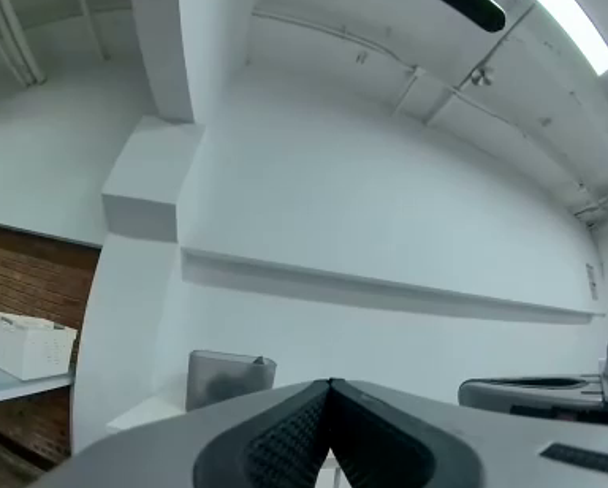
If I'm looking through this camera, how far away is the grey bin at (228,379)?
Approximately 0.82 m.
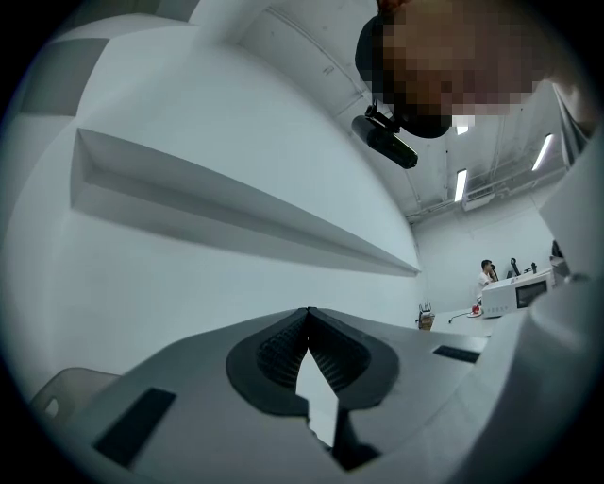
If I'm looking through this camera, how far away is the white shelf at (237,203)?
Approximately 0.43 m.
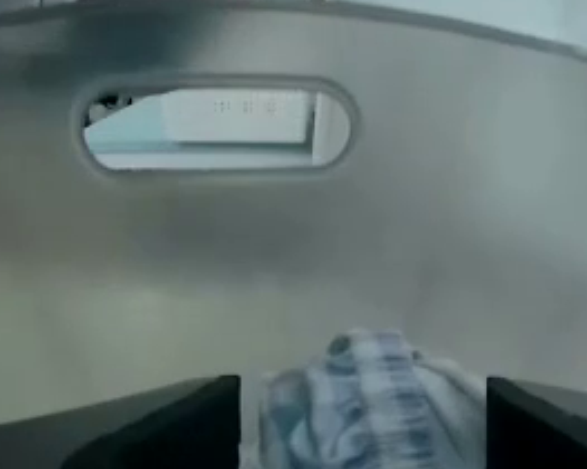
If I'm looking through this camera, how far away is point (179,146)?
Approximately 0.73 m.
